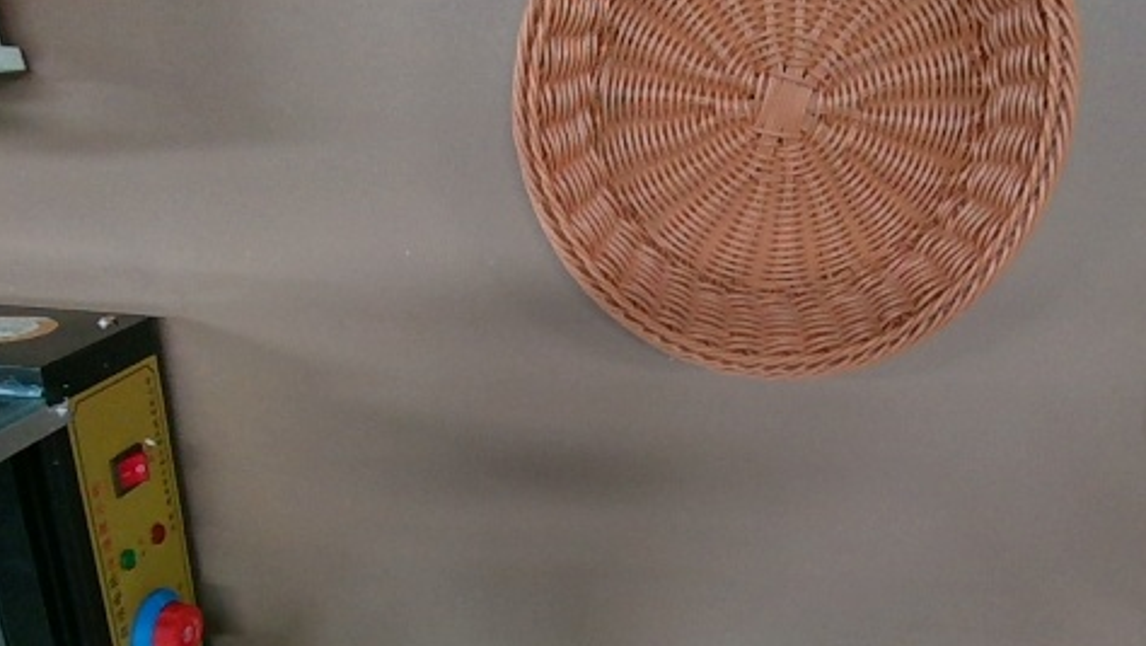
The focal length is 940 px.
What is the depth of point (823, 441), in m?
0.619
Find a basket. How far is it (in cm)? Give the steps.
Pixel: (796, 83)
Endpoints: (516, 124), (1072, 124)
Apparent size = 1072 - 516 = 556 px
Actual size ≈ 29.0 cm
Distance from the camera = focal length · actual size / apparent size = 940 · 29.0 / 556 = 49.0 cm
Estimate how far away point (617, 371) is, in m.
0.610
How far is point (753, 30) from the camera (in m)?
0.515
